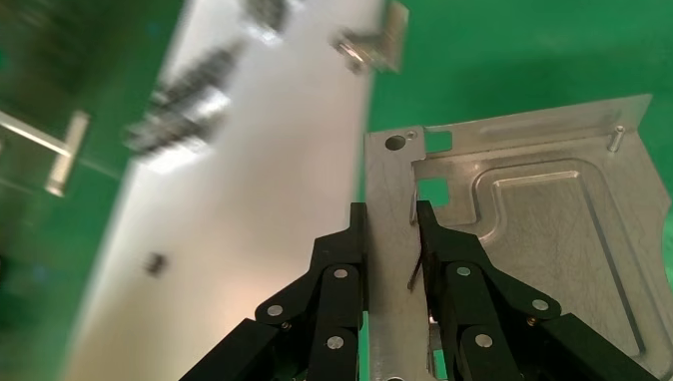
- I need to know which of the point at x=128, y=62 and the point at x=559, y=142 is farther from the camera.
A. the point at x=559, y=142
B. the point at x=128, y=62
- B
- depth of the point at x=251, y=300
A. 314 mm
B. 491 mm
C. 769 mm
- B
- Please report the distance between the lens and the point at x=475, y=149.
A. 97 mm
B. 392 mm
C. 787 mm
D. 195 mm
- D
